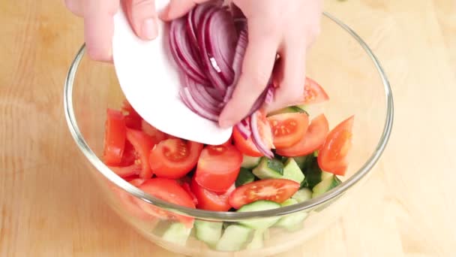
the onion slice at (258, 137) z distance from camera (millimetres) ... 641
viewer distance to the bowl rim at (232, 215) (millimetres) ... 545
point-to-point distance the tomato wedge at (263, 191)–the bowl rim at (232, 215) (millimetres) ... 81
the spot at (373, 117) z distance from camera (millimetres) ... 684
